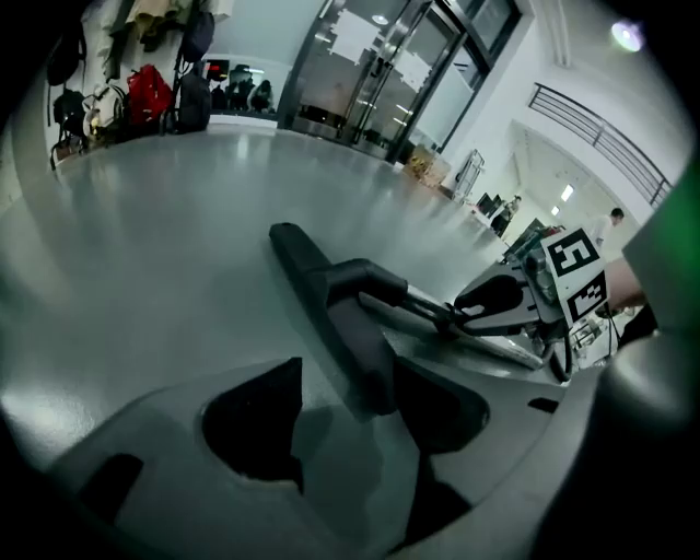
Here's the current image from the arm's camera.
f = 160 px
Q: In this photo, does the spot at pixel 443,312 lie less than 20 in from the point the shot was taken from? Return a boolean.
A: True
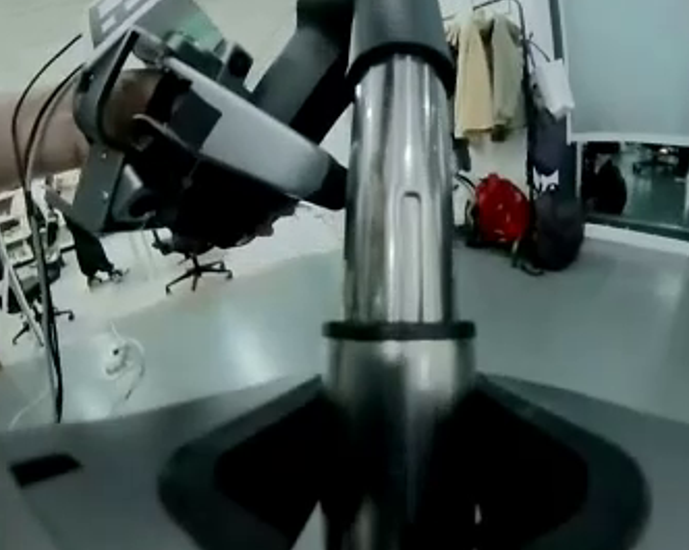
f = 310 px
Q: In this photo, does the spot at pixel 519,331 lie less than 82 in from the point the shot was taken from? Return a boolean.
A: True
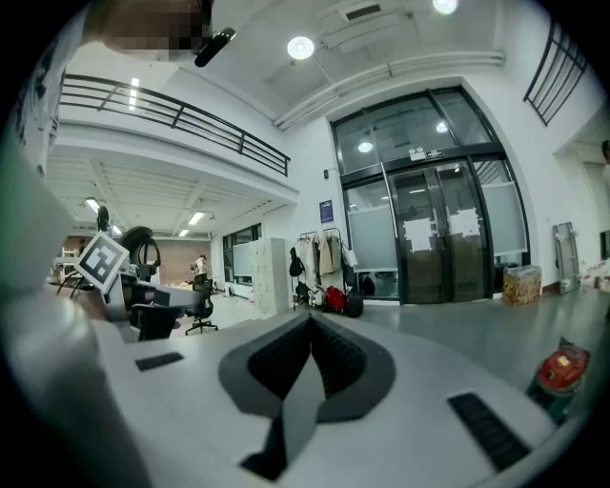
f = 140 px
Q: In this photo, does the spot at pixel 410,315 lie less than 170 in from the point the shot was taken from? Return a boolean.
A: True
